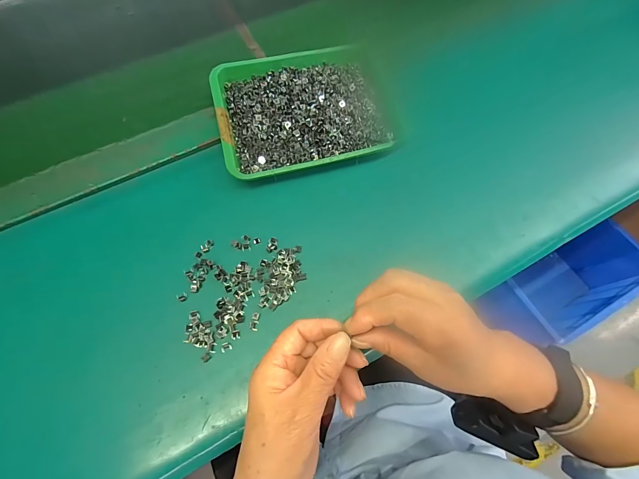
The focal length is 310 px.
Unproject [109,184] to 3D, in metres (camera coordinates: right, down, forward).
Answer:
(-0.240, -0.063, 0.351)

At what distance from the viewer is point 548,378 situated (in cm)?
23.2

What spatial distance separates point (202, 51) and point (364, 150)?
0.977 feet

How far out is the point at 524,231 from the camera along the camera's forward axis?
32.8 centimetres

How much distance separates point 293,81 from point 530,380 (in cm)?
38.2

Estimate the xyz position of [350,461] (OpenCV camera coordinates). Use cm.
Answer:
(3.7, 25.9, 35.8)

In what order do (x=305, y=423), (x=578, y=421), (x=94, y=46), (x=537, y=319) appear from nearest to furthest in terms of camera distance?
(x=305, y=423)
(x=578, y=421)
(x=94, y=46)
(x=537, y=319)

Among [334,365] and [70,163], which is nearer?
[334,365]

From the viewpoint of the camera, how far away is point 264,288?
30.1 centimetres

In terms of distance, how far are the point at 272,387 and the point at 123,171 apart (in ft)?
1.009

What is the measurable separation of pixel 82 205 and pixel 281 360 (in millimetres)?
305

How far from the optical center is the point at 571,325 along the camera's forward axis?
2.645 ft

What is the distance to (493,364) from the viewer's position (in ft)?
0.674

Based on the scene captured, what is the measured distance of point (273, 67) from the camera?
1.322ft

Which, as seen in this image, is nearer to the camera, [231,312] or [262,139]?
[231,312]

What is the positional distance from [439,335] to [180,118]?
0.404 m

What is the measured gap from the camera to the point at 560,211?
1.103 ft

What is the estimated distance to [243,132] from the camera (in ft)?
1.179

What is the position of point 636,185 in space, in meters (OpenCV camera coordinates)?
(0.363, -0.062, 0.351)

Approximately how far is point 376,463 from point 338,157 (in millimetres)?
339

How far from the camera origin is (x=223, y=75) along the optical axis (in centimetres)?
38.6

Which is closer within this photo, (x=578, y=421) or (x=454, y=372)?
(x=454, y=372)

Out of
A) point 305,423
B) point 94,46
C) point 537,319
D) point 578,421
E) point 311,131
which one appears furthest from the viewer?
point 537,319
